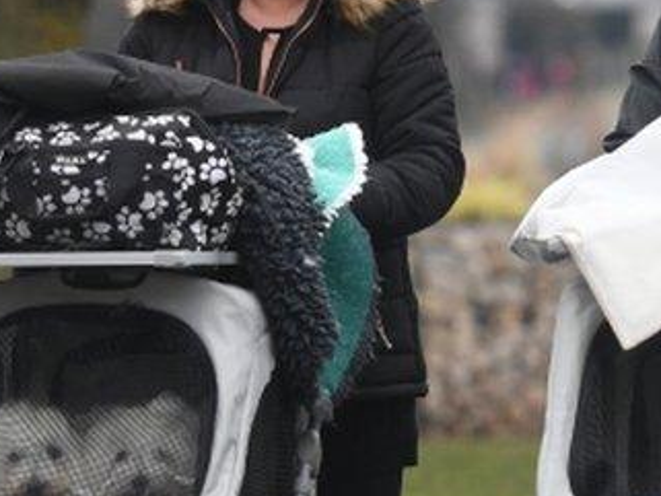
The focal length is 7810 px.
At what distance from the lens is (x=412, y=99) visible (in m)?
15.2

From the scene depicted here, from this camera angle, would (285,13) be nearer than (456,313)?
Yes

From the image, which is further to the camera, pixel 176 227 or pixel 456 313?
pixel 456 313

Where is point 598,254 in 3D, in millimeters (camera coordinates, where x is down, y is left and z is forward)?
(11, -462, 13467)

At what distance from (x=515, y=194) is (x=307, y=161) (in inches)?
1174

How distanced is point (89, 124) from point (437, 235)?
27357 millimetres

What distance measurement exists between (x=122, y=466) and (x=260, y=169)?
591mm

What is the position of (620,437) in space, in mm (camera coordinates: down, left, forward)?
(335, -514, 13814)

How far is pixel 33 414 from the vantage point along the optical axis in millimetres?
14204

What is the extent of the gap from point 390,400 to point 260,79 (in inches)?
28.0

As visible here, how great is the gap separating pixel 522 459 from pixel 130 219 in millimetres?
23663

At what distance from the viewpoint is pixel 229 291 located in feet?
46.2

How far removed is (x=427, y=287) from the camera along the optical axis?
4147cm

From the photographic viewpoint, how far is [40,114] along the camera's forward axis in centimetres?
1421

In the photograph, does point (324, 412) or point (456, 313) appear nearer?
point (324, 412)

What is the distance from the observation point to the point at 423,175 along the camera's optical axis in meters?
15.0

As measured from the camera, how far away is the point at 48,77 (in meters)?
14.0

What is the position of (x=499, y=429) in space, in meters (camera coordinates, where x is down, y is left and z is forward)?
(0.96, -0.89, 41.17)

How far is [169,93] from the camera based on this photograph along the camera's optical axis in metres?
14.2

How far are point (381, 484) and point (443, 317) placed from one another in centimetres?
2583

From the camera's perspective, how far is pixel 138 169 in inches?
543
